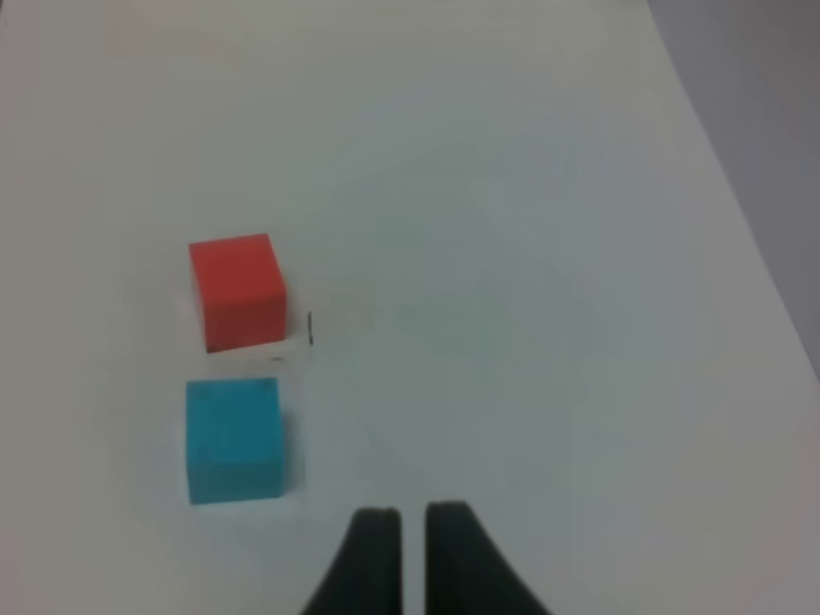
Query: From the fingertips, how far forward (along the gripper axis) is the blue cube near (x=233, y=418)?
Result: It's 22.4 centimeters.
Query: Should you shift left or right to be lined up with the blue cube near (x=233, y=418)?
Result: Left.
